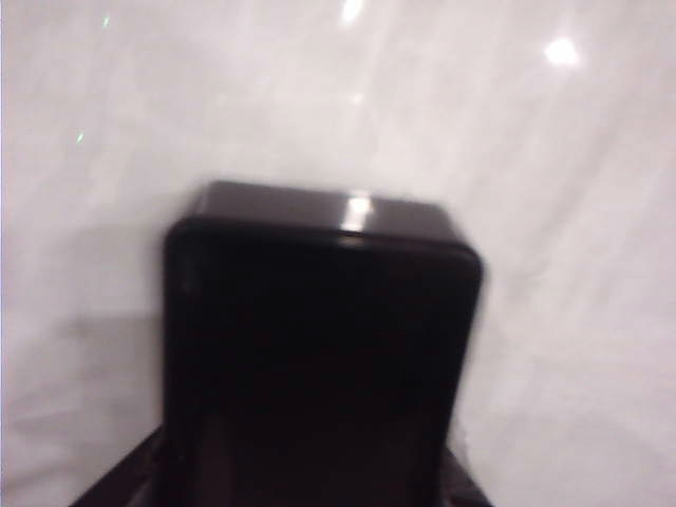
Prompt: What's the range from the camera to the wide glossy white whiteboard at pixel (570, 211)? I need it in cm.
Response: about 11.1 centimetres

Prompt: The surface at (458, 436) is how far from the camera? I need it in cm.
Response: about 12.9 centimetres

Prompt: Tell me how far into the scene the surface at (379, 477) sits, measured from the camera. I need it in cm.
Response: about 10.7 centimetres

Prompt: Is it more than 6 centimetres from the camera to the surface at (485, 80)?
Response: yep

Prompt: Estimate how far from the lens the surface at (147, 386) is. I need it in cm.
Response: about 12.3 centimetres

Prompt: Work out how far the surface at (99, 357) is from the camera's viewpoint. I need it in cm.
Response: about 12.0 centimetres

